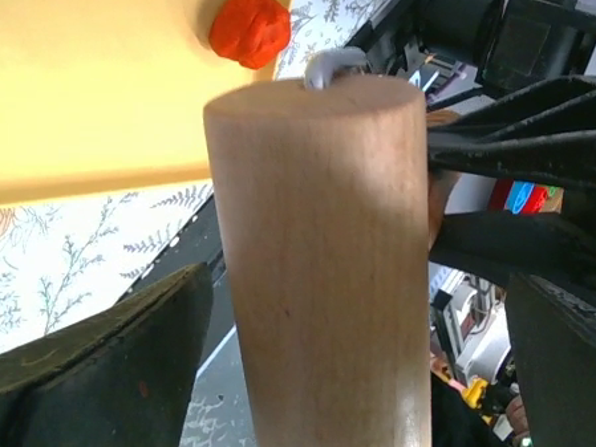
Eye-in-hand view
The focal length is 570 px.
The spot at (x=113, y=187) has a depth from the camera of 33 cm.
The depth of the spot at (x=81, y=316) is 37 cm.
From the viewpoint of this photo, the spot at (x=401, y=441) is 11 cm away.
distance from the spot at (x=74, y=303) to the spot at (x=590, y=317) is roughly 32 cm
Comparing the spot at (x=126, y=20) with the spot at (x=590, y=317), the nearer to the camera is the spot at (x=590, y=317).
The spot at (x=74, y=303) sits 36 cm from the camera.
